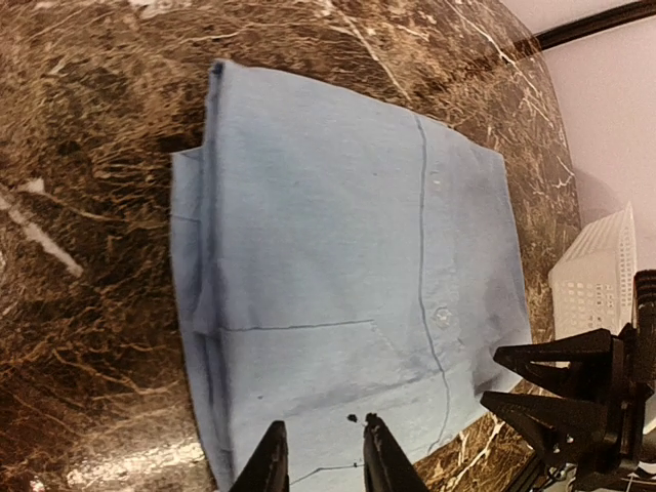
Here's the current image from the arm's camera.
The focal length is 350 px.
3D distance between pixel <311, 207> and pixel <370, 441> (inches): 4.1
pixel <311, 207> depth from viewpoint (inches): 6.2
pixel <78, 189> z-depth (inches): 4.7
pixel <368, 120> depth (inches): 7.4
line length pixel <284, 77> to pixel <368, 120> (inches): 2.2
